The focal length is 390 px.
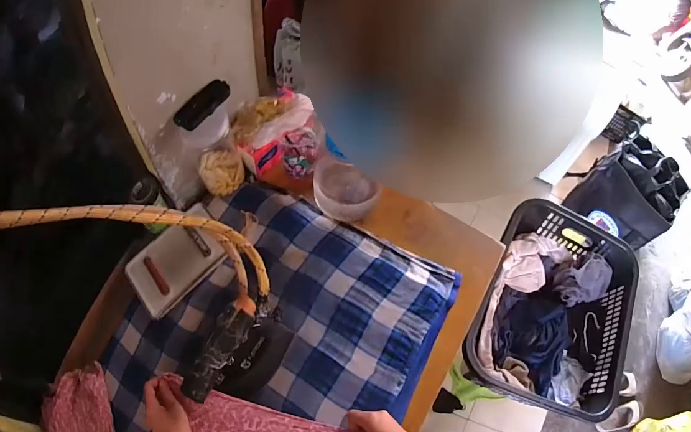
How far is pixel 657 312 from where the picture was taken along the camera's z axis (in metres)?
1.31

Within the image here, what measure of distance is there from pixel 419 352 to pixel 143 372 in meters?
0.49

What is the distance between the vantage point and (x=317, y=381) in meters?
0.58

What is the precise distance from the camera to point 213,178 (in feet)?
2.32

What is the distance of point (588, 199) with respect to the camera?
4.521 ft

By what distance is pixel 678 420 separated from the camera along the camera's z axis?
89.3cm

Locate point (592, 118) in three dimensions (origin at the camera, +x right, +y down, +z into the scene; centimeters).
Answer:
(105.8, -46.1, 140.6)

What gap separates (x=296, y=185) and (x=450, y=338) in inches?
16.29

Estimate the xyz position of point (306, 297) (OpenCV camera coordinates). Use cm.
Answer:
(-6.9, 13.6, 64.8)

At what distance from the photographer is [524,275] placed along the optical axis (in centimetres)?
87.3

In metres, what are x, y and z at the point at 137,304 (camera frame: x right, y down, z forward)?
(-0.393, 0.146, 0.617)

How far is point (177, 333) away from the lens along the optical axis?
1.970 feet

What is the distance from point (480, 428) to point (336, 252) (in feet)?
3.06

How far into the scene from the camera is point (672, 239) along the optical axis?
1494mm

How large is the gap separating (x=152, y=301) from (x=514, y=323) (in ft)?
2.73

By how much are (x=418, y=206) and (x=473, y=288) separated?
20.6 centimetres

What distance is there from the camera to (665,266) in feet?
4.64
